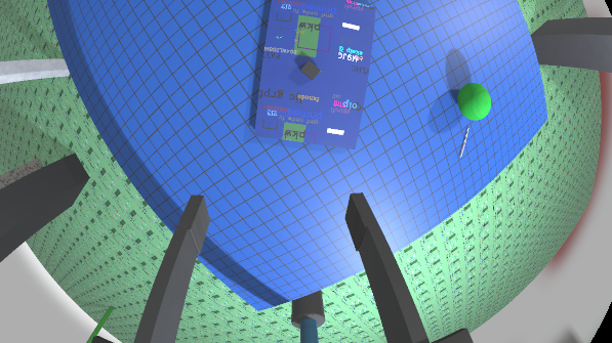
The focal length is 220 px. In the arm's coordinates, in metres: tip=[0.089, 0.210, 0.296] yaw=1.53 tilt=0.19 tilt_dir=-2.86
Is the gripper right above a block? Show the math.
Block: pixel (310, 70)
Where the gripper would land: (285, 127)
Offset right in the picture ~ 0.034 m
Offset up in the picture ~ 0.083 m
Picture right, in the arm's axes = (cos(yaw), sin(yaw)) = (cos(1.53), sin(1.53)) = (0.041, 0.999)
Picture up, in the arm's axes = (-sin(yaw), cos(yaw)) = (-0.999, 0.041)
Move = offset right * picture right + offset up * picture up = 0.034 * (0.041, 0.999) + 0.083 * (-0.999, 0.041) = (-0.082, 0.037) m
Target = tip + move = (0.089, 0.210) + (-0.082, 0.037) = (0.007, 0.247) m
Length of the move = sqrt((-0.082)**2 + 0.037**2) = 0.090 m
Lined up (within 0.02 m)? 0.090 >= 0.02, so no
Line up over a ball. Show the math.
Ball: pixel (474, 101)
Where the gripper would land: (285, 127)
Offset right in the picture ~ 0.307 m
Offset up in the picture ~ 0.064 m
Picture right, in the arm's axes = (cos(yaw), sin(yaw)) = (cos(1.53), sin(1.53)) = (0.041, 0.999)
Picture up, in the arm's axes = (-sin(yaw), cos(yaw)) = (-0.999, 0.041)
Move = offset right * picture right + offset up * picture up = 0.307 * (0.041, 0.999) + 0.064 * (-0.999, 0.041) = (-0.051, 0.309) m
Target = tip + move = (0.089, 0.210) + (-0.051, 0.309) = (0.038, 0.519) m
Length of the move = sqrt((-0.051)**2 + 0.309**2) = 0.313 m
Lined up already (within 0.02 m)? 0.313 >= 0.02, so no
